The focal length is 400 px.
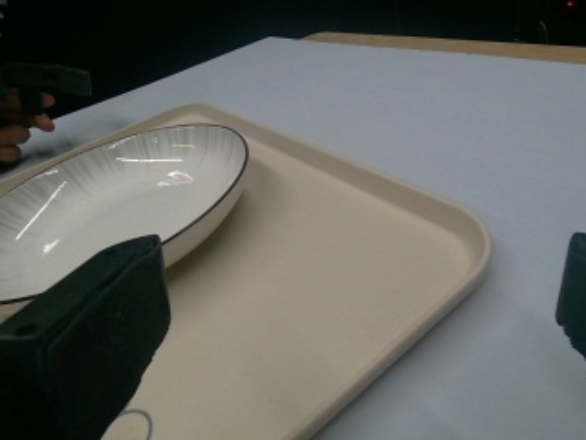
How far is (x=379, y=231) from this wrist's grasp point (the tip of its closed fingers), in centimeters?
9.8

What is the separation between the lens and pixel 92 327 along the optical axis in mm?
62

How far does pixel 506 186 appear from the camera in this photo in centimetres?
21.2

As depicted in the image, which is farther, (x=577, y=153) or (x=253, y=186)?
(x=253, y=186)

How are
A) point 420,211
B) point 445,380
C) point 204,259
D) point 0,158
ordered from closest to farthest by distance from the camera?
1. point 445,380
2. point 420,211
3. point 204,259
4. point 0,158

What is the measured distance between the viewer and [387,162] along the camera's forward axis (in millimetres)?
263

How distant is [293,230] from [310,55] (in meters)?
0.362

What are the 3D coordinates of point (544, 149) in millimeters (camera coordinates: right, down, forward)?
(153, -43, 229)

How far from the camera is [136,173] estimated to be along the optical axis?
322mm

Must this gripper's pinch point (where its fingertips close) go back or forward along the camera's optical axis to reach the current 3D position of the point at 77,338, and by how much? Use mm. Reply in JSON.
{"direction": "back", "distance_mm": 52}

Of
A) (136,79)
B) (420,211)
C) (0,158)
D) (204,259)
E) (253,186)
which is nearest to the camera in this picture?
(420,211)

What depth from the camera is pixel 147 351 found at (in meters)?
0.075

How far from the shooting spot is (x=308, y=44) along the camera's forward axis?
563mm

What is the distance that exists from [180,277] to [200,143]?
0.122m

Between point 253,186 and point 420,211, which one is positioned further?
point 253,186

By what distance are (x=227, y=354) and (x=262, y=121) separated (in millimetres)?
246

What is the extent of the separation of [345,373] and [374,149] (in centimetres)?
17.5

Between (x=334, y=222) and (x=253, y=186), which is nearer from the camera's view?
(x=334, y=222)

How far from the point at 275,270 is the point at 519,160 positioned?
15.8cm

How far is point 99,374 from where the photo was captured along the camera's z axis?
0.064 metres

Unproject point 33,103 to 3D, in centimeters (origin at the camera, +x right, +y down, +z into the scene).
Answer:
(-25.8, -11.6, 41.7)

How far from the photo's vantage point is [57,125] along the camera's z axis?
1.680ft

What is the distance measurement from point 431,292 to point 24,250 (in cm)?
26.2

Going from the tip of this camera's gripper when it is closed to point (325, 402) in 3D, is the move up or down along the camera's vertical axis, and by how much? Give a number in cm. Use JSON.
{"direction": "down", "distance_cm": 5.4}

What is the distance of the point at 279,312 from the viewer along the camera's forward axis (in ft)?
0.594

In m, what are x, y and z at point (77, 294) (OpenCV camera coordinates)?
(-0.033, 0.011, 0.064)

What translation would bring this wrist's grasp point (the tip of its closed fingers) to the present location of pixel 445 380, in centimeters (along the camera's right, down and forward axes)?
(3.6, 5.1, 2.6)
